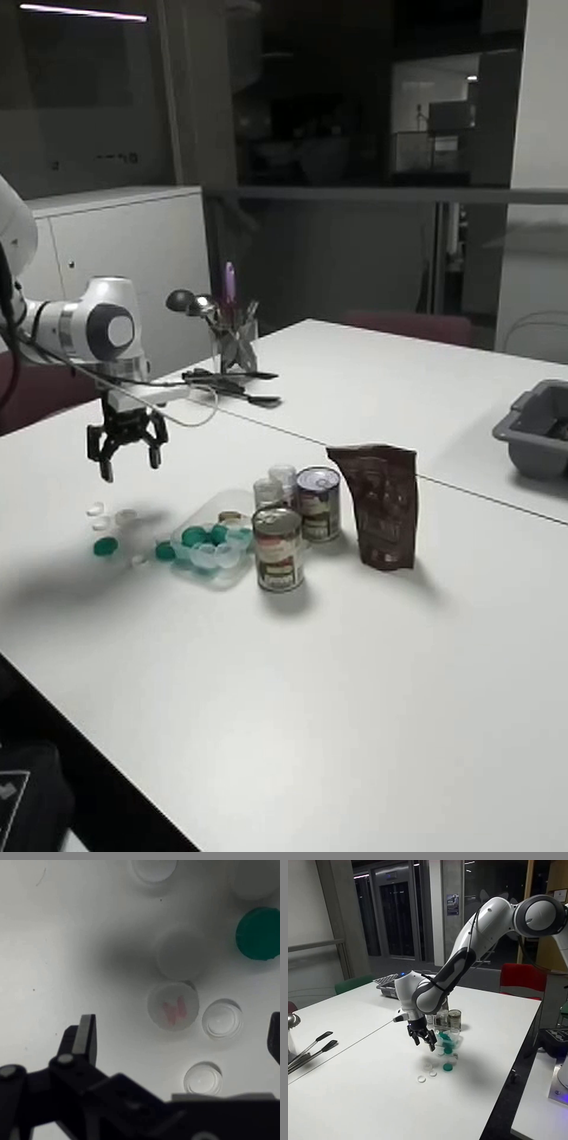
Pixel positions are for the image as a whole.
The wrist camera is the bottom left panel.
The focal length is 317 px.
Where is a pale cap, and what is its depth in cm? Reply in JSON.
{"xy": [182, 954], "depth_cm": 24.1}
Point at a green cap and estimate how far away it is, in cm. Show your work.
Pixel: (263, 934)
Edges: (263, 906), (263, 960)
Apparent size = 960 - 906 = 54 px
Real size: about 4.0 cm
Depth = focal length * real size / apparent size = 317 * 4.0 / 54 = 23.5 cm
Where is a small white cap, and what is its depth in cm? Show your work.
Pixel: (222, 1020)
Edges: (221, 1039), (223, 998)
Apparent size = sqrt((223 - 221)^2 + (1039 - 998)^2) = 41 px
Real size: about 3.4 cm
Depth = focal length * real size / apparent size = 317 * 3.4 / 41 = 26.3 cm
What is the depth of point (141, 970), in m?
0.241
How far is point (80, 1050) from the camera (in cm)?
12.1
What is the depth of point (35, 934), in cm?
22.6
